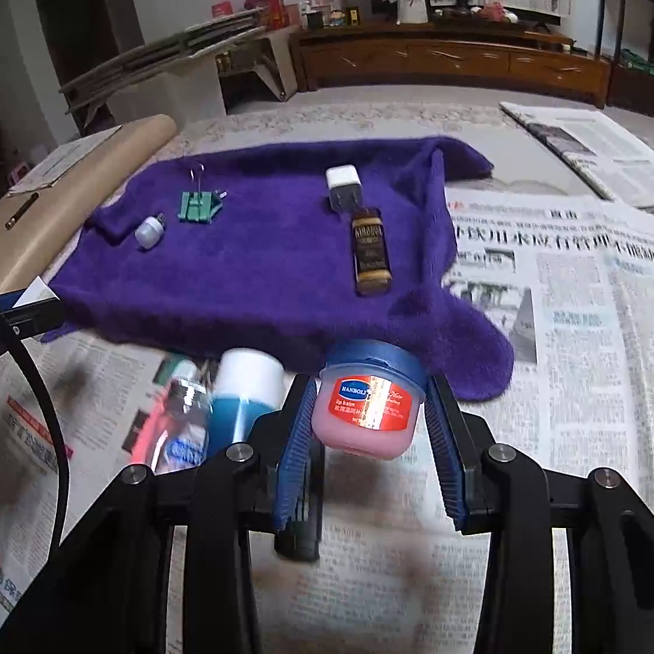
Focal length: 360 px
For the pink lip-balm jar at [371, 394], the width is 3.2 centimetres.
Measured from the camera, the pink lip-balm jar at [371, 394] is 10.6 centimetres away.
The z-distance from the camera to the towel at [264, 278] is 24.7 centimetres.
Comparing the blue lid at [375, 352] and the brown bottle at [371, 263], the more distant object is the brown bottle.
